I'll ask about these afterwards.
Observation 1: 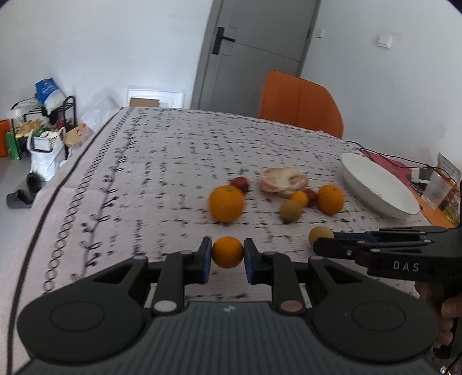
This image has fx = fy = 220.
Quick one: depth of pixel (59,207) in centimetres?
17.4

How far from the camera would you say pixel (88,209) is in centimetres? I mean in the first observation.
18.6

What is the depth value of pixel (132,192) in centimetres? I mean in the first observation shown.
22.4

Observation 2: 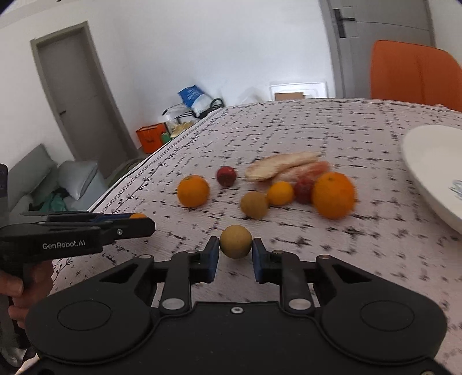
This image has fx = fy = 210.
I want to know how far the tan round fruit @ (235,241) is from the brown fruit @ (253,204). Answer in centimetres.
7.4

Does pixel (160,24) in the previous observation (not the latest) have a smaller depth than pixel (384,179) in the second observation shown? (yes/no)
No

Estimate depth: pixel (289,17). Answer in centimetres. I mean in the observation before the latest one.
129.9

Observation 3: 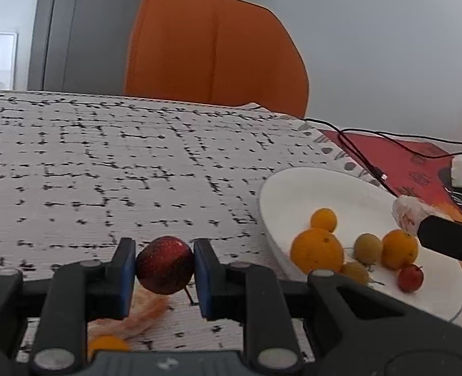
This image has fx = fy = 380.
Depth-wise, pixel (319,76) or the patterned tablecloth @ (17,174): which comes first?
patterned tablecloth @ (17,174)

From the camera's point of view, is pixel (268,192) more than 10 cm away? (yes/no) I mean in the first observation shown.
Yes

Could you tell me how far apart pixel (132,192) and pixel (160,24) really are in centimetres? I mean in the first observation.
163.7

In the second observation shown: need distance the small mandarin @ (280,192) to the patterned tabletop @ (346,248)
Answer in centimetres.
8.4

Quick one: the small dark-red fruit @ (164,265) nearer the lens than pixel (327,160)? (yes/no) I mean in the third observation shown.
Yes

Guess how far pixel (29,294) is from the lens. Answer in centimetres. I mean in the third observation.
8.4

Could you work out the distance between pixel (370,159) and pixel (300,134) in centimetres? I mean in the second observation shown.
11.9

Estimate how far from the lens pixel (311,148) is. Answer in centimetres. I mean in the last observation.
52.7

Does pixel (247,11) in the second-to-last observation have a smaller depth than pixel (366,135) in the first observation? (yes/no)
No

